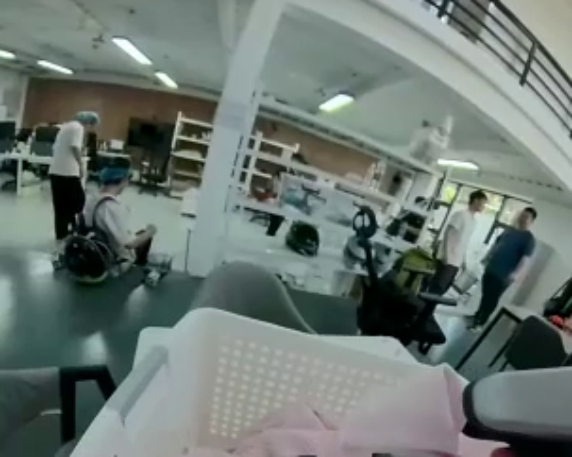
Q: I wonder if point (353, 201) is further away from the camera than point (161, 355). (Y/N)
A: Y
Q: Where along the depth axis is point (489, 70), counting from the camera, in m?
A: 2.43 metres
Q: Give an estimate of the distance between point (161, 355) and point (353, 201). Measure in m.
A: 2.69 metres
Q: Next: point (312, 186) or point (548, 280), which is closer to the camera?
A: point (312, 186)
